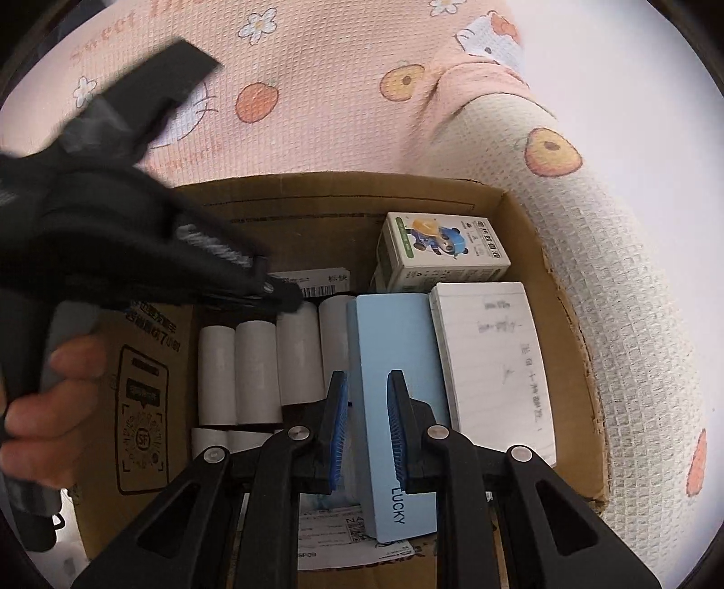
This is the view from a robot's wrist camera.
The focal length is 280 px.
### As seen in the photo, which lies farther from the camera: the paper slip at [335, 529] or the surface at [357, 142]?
Looks like the surface at [357, 142].

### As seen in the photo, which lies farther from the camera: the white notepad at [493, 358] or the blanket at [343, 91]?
Looks like the blanket.

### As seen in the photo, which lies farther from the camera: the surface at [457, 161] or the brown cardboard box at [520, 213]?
Looks like the surface at [457, 161].

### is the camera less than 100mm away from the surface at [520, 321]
nope

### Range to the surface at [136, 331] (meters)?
It's about 0.15m away.

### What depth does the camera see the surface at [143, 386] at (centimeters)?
The surface at [143, 386] sits about 15cm away.

